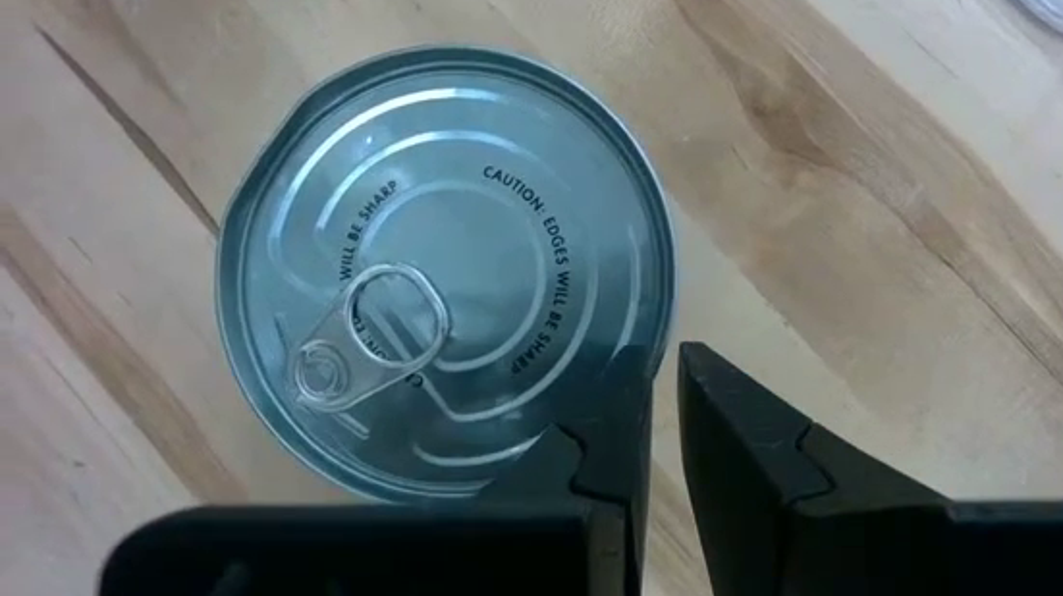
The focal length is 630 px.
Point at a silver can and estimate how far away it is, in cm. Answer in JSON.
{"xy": [444, 276], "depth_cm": 12.8}
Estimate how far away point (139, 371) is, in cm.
15.0
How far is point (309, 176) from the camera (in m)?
0.127
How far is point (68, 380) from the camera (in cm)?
15.0
